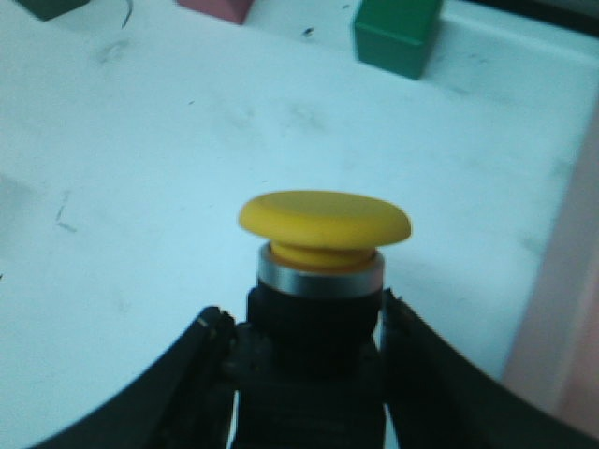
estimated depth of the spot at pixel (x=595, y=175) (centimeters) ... 24.3
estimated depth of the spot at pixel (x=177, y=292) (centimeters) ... 33.6
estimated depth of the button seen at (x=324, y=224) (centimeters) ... 9.4
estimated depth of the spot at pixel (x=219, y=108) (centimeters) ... 35.7
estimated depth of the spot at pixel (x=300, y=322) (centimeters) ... 9.8
